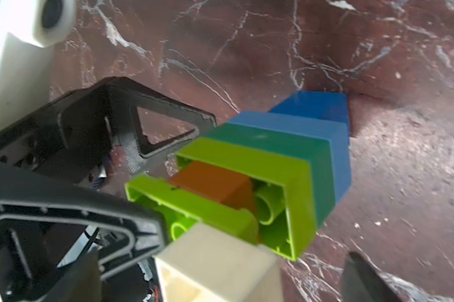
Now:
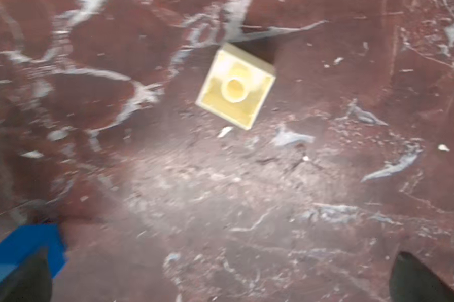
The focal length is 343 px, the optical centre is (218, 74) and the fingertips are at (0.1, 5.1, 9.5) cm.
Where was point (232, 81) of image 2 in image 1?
out of view
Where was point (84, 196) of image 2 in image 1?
[399, 73]
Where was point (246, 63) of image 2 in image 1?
out of view
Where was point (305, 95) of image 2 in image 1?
out of view
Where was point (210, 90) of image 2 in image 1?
out of view
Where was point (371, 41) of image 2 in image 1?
out of view
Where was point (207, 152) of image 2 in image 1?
out of view
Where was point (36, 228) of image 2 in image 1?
[324, 95]
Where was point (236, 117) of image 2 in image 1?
out of view
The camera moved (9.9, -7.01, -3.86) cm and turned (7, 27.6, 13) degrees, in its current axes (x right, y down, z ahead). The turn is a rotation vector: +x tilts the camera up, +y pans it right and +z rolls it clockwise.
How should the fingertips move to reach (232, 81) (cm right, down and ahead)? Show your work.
Match in image 1: out of view, so can't triangulate
Depth ≈ 18.1 cm
Right of the camera = (x − centre x) × depth / focal length = (232 − 218) × 18.1 / 343 = 0.7 cm
Down from the camera = (y − centre y) × depth / focal length = (81 − 74) × 18.1 / 343 = 0.4 cm
Offset = (right, down, depth) − fingertips = (0.7, 0.4, 18.1) − (0.1, 5.1, 9.5) = (0.6, -4.7, 8.6) cm
Would the fingertips close on that exact spot? no
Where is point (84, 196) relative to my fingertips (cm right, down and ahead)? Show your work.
Match in image 1: (399, 73)
Lens distortion: small
With the camera's turn undone = (399, 73) rotated by (-7, -27.6, -13) degrees = (221, 95)
Shift in x = 221 − 84 = 137 px
Pixels from centre = 221 − 218 = 3 px
Depth = (focal length × move right − pixels from centre × move ahead) / shift = (343 × 9.9 − 3 × (-3.86)) / 137 = (3395.7 − (-11.58)) / 137 = 3407.28 / 137 = 24.9 cm
Right of the camera ≈ -9.7 cm
Down from the camera ≈ 8.3 cm
Offset = (right, down, depth) − fingertips = (-9.7, 8.3, 24.9) − (0.1, 5.1, 9.5) = (-9.8, 3.2, 15.4) cm
Would the fingertips close on that exact spot? no
